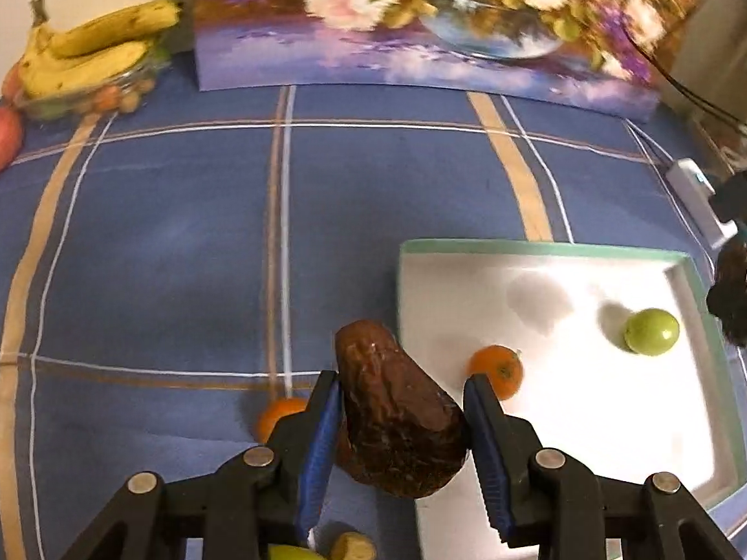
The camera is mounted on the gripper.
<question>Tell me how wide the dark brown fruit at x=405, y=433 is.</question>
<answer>3.1 cm.</answer>
